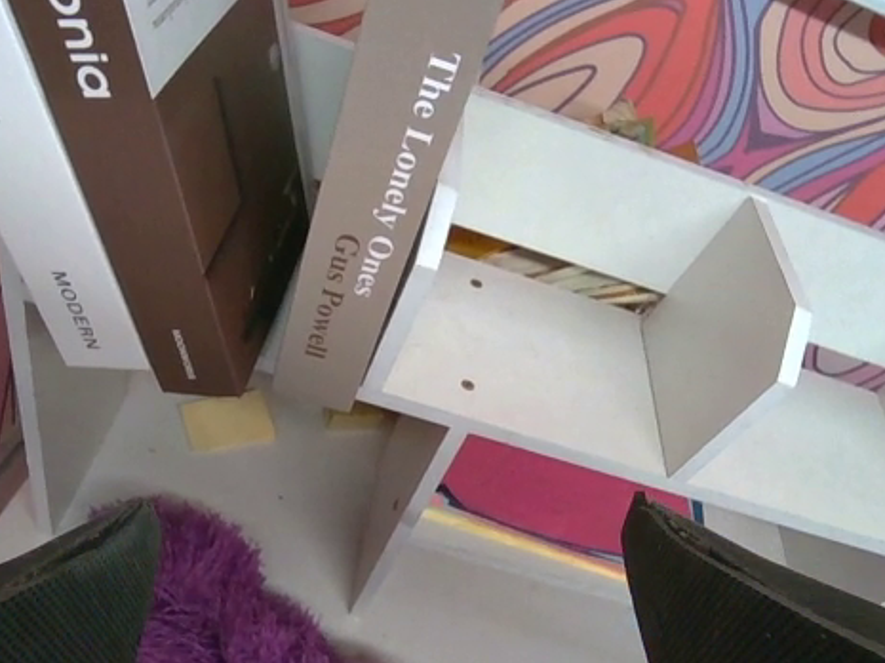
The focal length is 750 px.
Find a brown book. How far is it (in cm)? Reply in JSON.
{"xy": [429, 18], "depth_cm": 24.3}
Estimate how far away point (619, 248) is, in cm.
47.3
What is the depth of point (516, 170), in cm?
44.1
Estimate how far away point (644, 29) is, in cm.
63.6
